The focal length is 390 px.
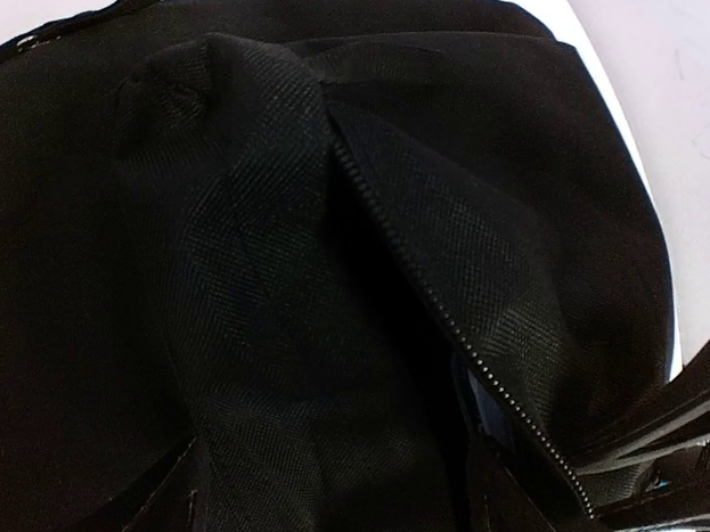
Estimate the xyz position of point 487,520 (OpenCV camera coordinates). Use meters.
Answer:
(0.033, 0.063, 0.078)

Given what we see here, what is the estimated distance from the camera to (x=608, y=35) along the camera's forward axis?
42.7 cm

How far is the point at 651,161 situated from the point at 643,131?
45mm

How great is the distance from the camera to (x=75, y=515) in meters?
0.081

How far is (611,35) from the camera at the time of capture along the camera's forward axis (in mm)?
423

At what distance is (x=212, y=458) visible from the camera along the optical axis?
9.0 centimetres

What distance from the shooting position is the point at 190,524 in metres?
0.075

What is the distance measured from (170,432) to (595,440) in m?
0.116

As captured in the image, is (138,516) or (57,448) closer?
(138,516)

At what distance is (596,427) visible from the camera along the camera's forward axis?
0.085 m

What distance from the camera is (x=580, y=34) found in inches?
17.09

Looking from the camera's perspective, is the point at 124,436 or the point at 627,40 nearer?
the point at 124,436

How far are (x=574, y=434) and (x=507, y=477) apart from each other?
31 millimetres

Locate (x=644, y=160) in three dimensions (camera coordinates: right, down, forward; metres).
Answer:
(0.429, -0.153, 0.449)

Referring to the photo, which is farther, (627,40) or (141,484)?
(627,40)

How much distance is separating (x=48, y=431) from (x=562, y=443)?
0.479 ft

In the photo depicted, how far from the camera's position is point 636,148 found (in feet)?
1.441
